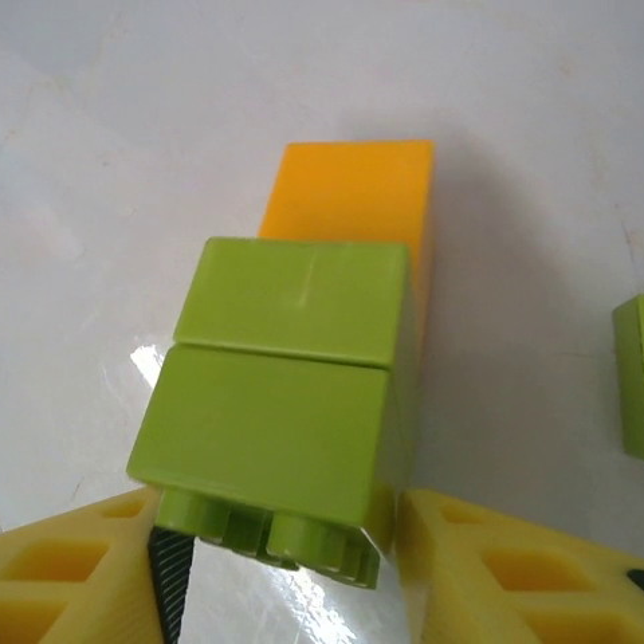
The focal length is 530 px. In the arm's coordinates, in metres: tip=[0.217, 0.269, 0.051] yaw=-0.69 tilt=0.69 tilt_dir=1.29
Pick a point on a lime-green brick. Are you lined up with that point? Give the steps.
Lime-green brick: pixel (313, 301)
Spot straight below the gripper: (293, 510)
Error right in the image ≈ 0.010 m
Error up in the image ≈ 0.034 m
Image right, in the arm's axes = (cos(yaw), sin(yaw)) = (cos(-0.69), sin(-0.69)) = (0.771, -0.637)
Image up, in the arm's axes = (-sin(yaw), cos(yaw)) = (0.637, 0.771)
Move = error right × image right + error up × image up = 0.010 × (0.771, -0.637) + 0.034 × (0.637, 0.771) = (0.029, 0.020) m
Goal = tip + move = (0.217, 0.269) + (0.029, 0.020) = (0.246, 0.289) m
Length of the move = √(0.029² + 0.020²) = 0.035 m
Lined up (within 0.02 m)? 0.035 ≥ 0.02, so no
